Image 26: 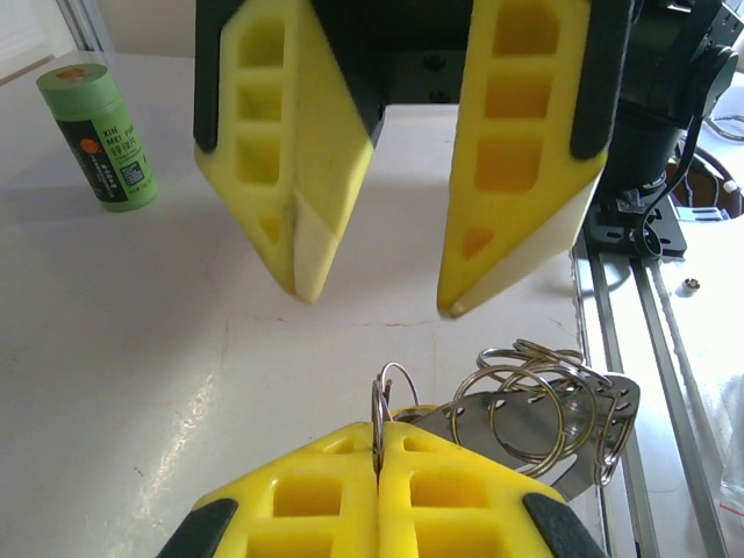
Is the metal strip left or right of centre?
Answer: Right.
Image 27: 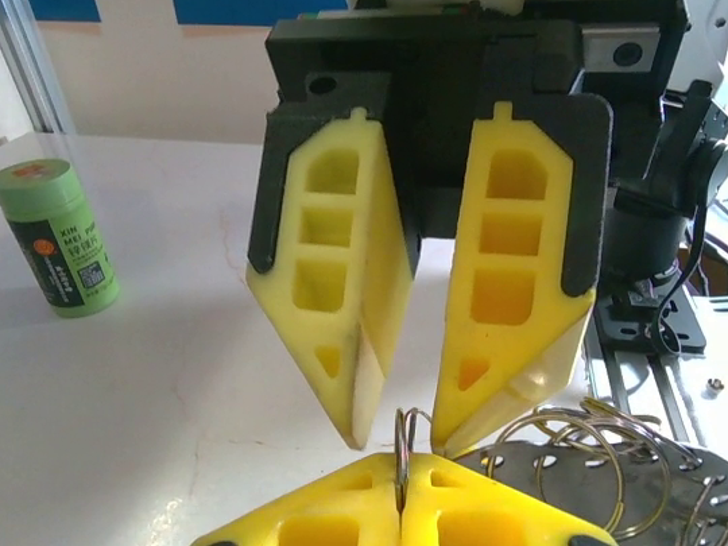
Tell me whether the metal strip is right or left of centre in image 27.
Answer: Left.
